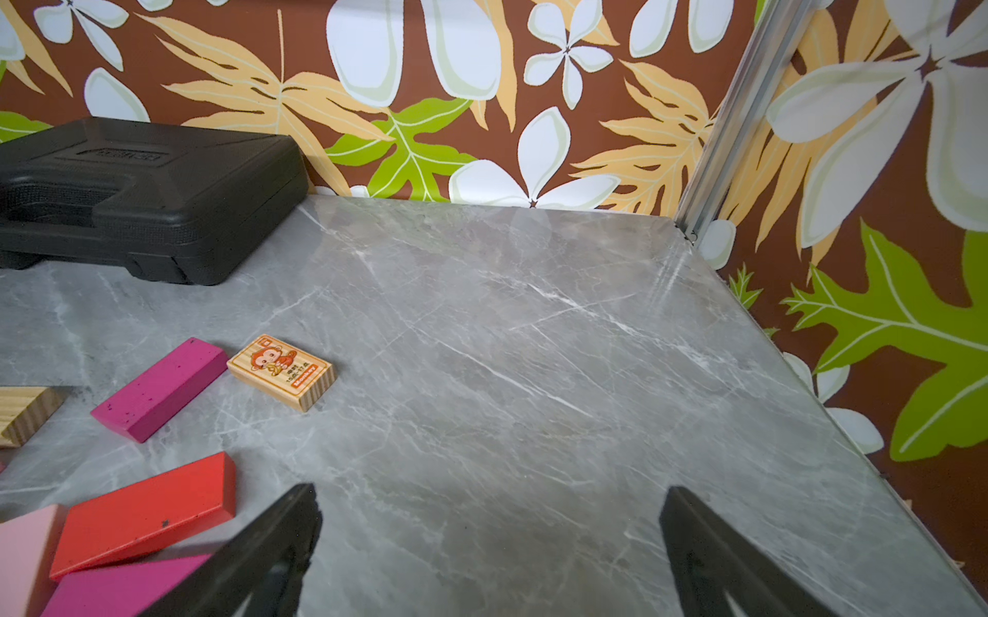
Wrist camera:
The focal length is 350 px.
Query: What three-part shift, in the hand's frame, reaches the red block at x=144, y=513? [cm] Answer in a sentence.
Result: In the end effector's own frame, reaching the red block at x=144, y=513 takes a move of 16.1cm to the left, 6.3cm down and 3.9cm forward.
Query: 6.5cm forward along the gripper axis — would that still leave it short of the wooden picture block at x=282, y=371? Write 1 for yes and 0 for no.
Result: 1
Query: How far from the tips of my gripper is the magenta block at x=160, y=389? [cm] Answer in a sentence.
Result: The magenta block at x=160, y=389 sits 22.5cm from the gripper's fingertips.
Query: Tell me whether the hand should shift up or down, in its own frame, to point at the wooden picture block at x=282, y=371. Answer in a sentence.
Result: For pointing at the wooden picture block at x=282, y=371, the required vertical shift in the gripper's own frame is down.
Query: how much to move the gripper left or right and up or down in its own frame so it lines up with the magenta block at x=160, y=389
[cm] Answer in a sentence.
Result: The in-plane displacement from the gripper axis to the magenta block at x=160, y=389 amounts to 19.7cm to the left and 4.4cm down.
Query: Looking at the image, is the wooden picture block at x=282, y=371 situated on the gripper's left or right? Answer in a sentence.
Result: Relative to my fingers, the wooden picture block at x=282, y=371 is on my left.
